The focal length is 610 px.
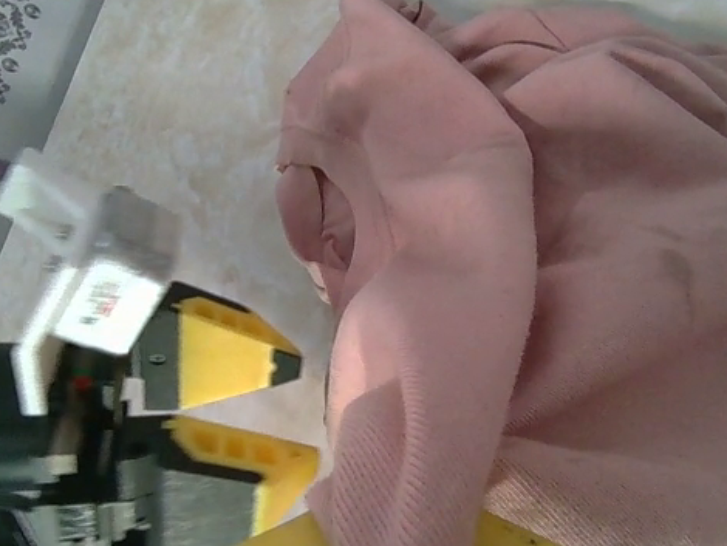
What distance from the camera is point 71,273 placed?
0.187 m

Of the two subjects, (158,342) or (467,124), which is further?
(158,342)

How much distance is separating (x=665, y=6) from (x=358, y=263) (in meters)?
0.180

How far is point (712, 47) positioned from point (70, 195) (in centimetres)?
25.3

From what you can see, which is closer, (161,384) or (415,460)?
(415,460)

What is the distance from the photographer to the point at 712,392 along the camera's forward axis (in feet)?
0.554

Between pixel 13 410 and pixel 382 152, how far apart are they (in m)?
0.174

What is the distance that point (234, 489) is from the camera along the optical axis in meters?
0.209

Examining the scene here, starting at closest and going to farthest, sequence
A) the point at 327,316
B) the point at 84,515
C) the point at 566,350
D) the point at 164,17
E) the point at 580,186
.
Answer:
1. the point at 566,350
2. the point at 84,515
3. the point at 580,186
4. the point at 327,316
5. the point at 164,17

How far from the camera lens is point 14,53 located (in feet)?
2.116

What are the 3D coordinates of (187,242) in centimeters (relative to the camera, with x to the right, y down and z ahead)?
(-12.7, -2.2, 44.8)

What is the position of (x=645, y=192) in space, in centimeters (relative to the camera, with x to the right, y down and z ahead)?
(10.2, -2.9, 21.6)

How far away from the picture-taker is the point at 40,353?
0.201 m

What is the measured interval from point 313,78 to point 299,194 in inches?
2.87

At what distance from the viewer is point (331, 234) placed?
1.060 ft

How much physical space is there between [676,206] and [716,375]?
0.200 feet

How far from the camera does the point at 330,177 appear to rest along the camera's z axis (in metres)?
0.320

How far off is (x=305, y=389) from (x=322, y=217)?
9.7 cm

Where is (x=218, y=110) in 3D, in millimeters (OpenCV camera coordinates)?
(-108, -121, 464)

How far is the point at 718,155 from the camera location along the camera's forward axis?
0.679 ft

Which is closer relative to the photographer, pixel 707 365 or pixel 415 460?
pixel 415 460

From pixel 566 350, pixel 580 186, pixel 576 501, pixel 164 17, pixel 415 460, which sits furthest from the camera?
pixel 164 17

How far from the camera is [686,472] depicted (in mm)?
146
